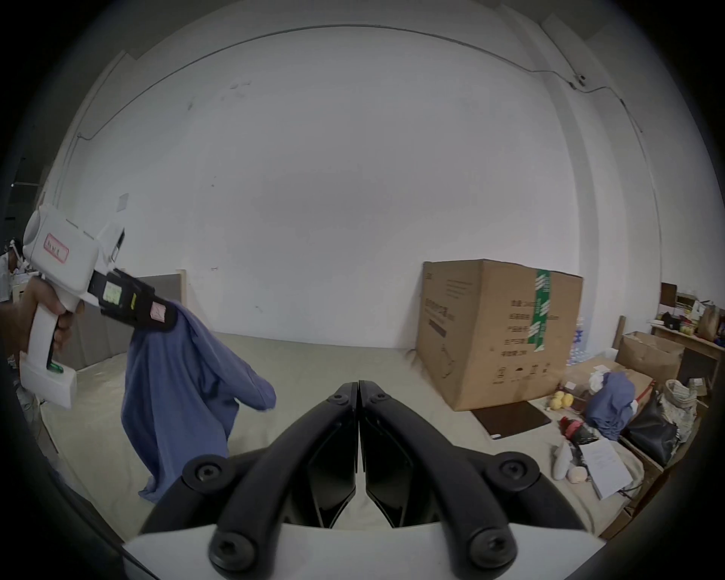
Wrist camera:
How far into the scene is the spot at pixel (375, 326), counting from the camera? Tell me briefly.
It's roughly 119.0 cm from the lens.
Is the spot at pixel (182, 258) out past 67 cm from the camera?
yes
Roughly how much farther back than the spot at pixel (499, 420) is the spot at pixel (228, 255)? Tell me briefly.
60.8 cm farther.
